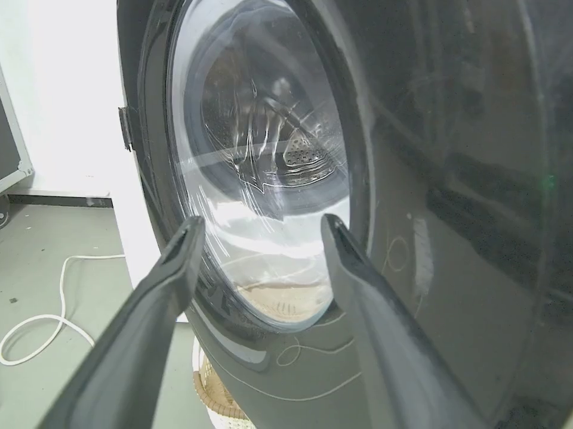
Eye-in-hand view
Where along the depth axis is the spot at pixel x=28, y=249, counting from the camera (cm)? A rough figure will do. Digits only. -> 87
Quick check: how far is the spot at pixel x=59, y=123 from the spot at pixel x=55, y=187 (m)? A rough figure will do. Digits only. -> 0.26
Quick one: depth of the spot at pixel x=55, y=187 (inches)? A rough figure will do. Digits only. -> 42
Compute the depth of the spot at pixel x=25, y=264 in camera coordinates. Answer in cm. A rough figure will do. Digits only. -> 81
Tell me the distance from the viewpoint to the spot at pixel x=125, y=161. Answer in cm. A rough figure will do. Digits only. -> 45
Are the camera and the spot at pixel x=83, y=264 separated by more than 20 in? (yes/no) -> Yes
